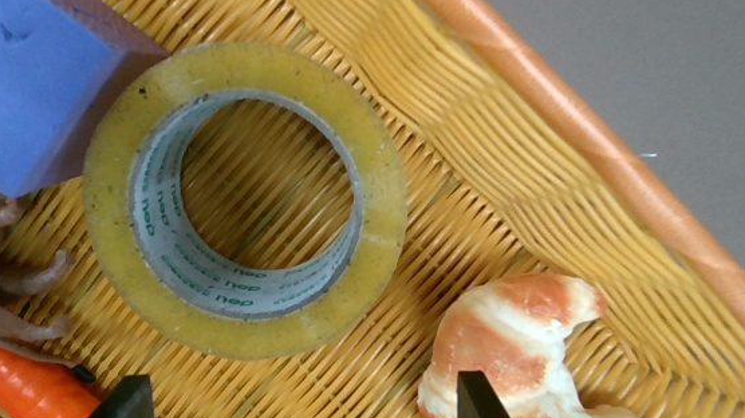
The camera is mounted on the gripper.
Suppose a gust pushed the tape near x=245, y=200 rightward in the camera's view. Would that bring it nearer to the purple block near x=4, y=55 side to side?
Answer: no
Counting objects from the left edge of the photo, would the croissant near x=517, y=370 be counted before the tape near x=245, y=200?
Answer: no
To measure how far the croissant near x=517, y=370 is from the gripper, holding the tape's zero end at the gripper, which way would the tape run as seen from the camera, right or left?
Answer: right
